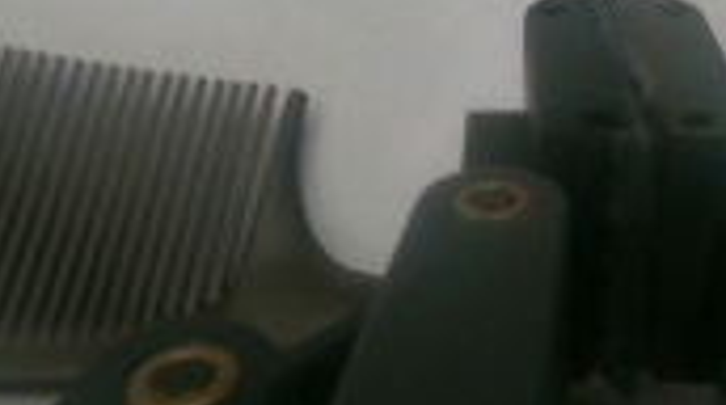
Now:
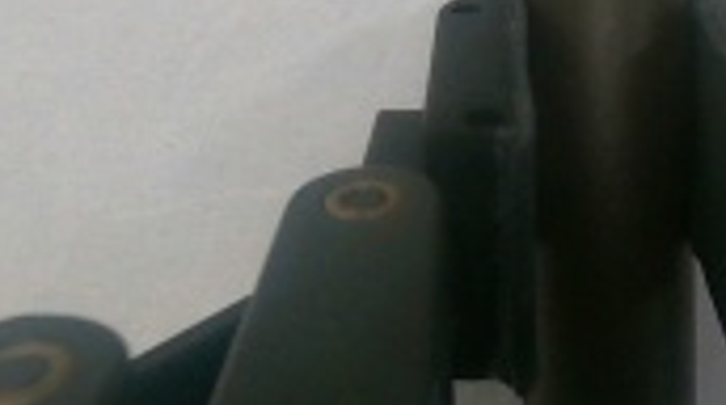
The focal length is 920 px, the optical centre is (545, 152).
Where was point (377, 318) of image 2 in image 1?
on the gripper
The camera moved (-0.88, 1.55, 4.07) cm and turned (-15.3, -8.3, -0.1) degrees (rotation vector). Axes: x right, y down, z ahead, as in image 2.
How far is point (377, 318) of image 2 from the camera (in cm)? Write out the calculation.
Match in image 1: it moves with the camera, so can't triangulate
Depth ≈ 6.5 cm
